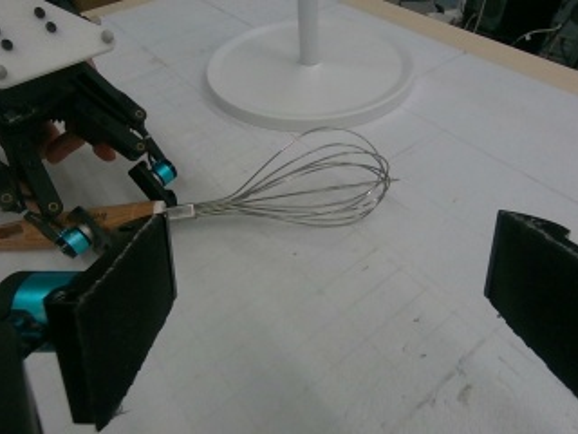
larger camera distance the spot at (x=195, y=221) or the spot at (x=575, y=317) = the spot at (x=195, y=221)
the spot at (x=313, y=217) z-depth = 26.7 centimeters
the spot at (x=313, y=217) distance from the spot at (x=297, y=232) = 1.6 centimeters
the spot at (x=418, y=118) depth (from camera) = 33.8 centimeters
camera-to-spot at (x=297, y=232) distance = 25.9 centimeters
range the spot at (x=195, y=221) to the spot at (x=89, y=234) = 6.8 centimeters
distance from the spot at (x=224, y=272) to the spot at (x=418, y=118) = 21.5 centimeters
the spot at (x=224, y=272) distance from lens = 24.1 centimeters
